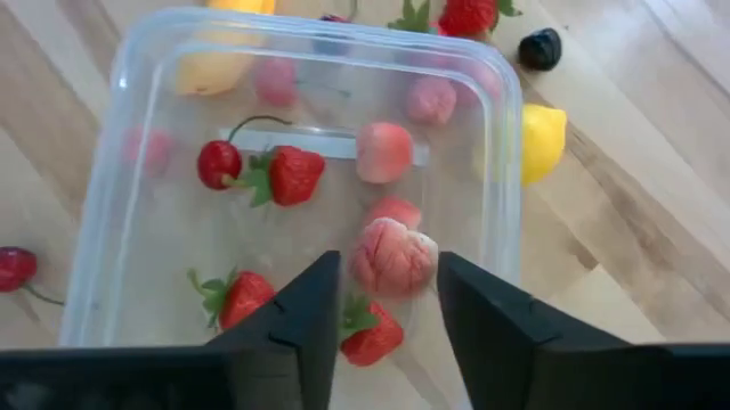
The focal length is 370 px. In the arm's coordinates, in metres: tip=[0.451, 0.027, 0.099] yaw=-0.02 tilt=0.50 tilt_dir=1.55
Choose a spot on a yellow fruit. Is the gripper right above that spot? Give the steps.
Yellow fruit: pixel (543, 120)
Spot straight below the gripper: (382, 263)
Error right in the image ≈ 0.084 m
Error up in the image ≈ 0.075 m
Image right, in the arm's axes = (cos(yaw), sin(yaw)) = (cos(-0.02), sin(-0.02)) = (1.000, -0.020)
Image up, in the arm's axes = (-sin(yaw), cos(yaw)) = (0.020, 1.000)
Move = error right × image right + error up × image up = 0.084 × (1.000, -0.020) + 0.075 × (0.020, 1.000) = (0.086, 0.073) m
Target = tip + move = (0.451, 0.027) + (0.086, 0.073) = (0.537, 0.100) m
Distance to move = √(0.086² + 0.073²) = 0.113 m
Lined up (within 0.02 m)? 0.113 ≥ 0.02, so no
